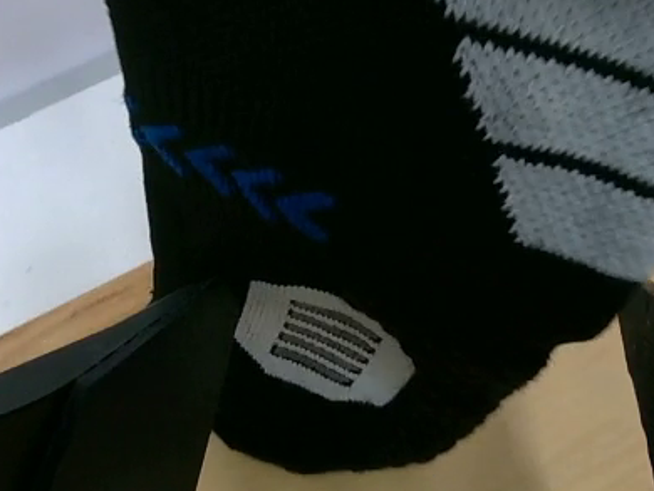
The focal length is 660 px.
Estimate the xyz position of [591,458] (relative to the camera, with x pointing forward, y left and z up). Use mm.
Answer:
(190, -78, -64)

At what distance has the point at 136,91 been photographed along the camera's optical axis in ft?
0.329

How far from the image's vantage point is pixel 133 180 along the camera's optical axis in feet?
0.917

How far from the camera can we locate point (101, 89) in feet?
1.008

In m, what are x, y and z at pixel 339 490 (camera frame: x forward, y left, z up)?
(0.203, -0.004, -0.074)

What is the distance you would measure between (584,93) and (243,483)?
0.174 m

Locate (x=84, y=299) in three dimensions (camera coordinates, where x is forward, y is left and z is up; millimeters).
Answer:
(197, 68, -15)

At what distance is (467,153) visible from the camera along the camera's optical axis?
82 millimetres

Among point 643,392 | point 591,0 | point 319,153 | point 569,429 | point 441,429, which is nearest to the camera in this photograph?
point 591,0

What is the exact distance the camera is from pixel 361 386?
0.523 ft

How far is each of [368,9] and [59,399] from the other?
6.2 cm

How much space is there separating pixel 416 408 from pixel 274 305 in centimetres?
4.5

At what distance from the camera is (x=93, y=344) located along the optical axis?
110 millimetres

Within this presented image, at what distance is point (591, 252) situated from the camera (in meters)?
0.085

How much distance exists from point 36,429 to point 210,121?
0.045 meters

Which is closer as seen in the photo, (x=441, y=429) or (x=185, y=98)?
(x=185, y=98)

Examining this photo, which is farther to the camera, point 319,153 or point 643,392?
point 643,392

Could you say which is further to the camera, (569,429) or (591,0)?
(569,429)

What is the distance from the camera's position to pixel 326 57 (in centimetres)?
8.2

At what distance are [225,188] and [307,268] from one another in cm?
2.0

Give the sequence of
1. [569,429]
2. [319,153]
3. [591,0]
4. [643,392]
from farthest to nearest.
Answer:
1. [569,429]
2. [643,392]
3. [319,153]
4. [591,0]

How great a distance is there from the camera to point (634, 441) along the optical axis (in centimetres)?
18.9

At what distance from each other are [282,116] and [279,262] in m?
0.033
